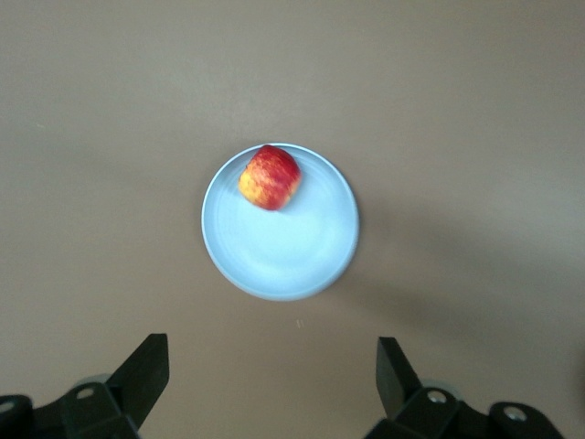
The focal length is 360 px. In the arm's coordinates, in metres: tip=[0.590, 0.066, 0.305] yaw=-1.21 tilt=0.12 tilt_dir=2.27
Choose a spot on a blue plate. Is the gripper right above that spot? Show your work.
Blue plate: pixel (285, 253)
Spot straight below the gripper: (314, 240)
Error right in the picture ≈ -0.039 m
Error up in the picture ≈ -0.017 m
Picture right, in the arm's axes = (cos(yaw), sin(yaw)) = (cos(-1.21), sin(-1.21)) = (0.353, -0.936)
Picture up, in the arm's axes = (-sin(yaw), cos(yaw)) = (0.936, 0.353)
Move = error right * picture right + error up * picture up = -0.039 * (0.353, -0.936) + (-0.017) * (0.936, 0.353) = (-0.030, 0.031) m
Goal = tip + move = (0.590, 0.066) + (-0.030, 0.031) = (0.560, 0.097) m
Distance to move = sqrt((-0.030)^2 + 0.031^2) = 0.043 m
Lined up (within 0.02 m)? 0.043 >= 0.02, so no
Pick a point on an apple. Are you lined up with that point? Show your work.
Apple: pixel (269, 180)
Spot straight below the gripper: (314, 240)
Error right in the picture ≈ -0.046 m
Error up in the picture ≈ 0.080 m
Picture right, in the arm's axes = (cos(yaw), sin(yaw)) = (cos(-1.21), sin(-1.21)) = (0.353, -0.936)
Picture up, in the arm's axes = (-sin(yaw), cos(yaw)) = (0.936, 0.353)
Move = error right * picture right + error up * picture up = -0.046 * (0.353, -0.936) + 0.080 * (0.936, 0.353) = (0.059, 0.071) m
Goal = tip + move = (0.590, 0.066) + (0.059, 0.071) = (0.649, 0.137) m
Distance to move = sqrt(0.059^2 + 0.071^2) = 0.092 m
Lined up (within 0.02 m)? 0.092 >= 0.02, so no
